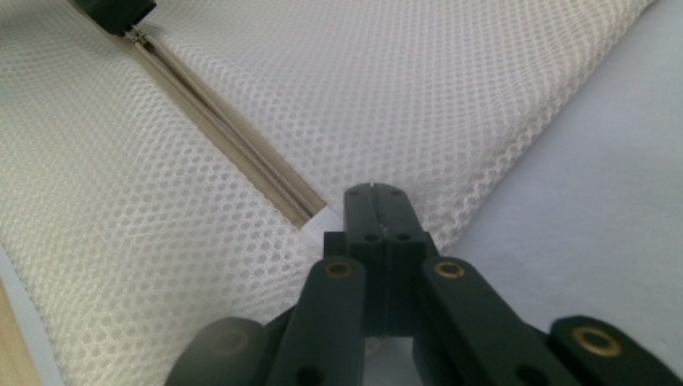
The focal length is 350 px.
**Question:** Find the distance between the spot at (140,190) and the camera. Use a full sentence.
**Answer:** The distance from the camera to the spot at (140,190) is 106 mm.

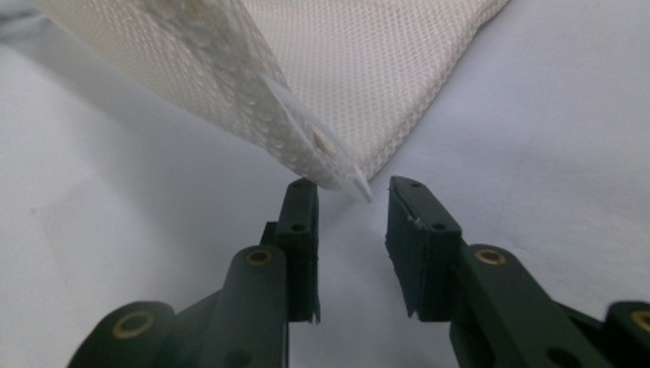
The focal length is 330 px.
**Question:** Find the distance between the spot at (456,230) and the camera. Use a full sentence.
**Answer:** The distance from the camera to the spot at (456,230) is 72 mm.

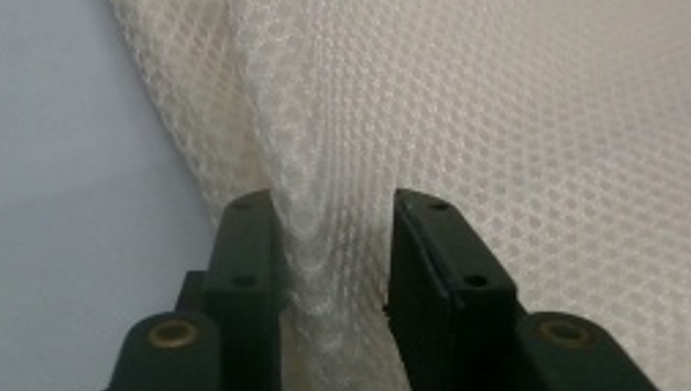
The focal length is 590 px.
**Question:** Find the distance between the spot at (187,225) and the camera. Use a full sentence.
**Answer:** The distance from the camera to the spot at (187,225) is 117 mm.

